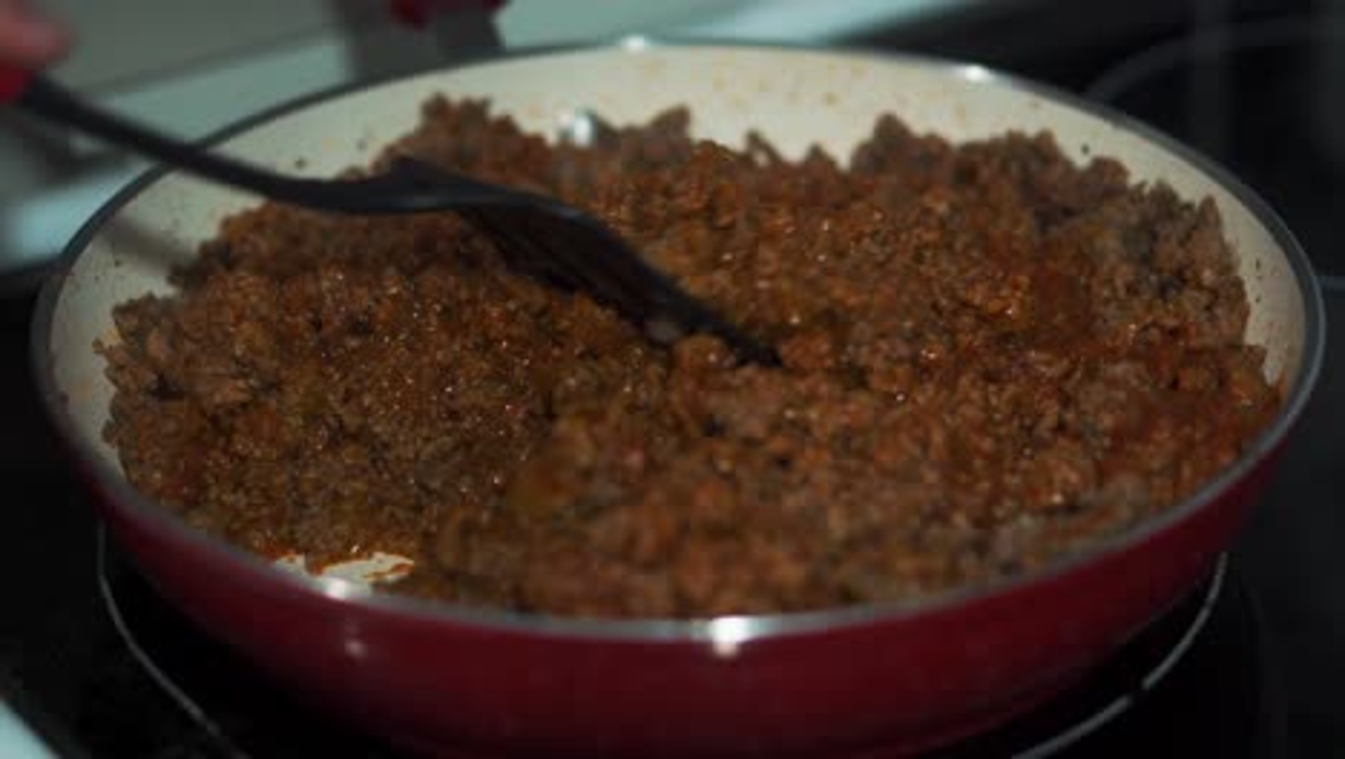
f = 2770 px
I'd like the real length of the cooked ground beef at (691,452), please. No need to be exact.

245 mm

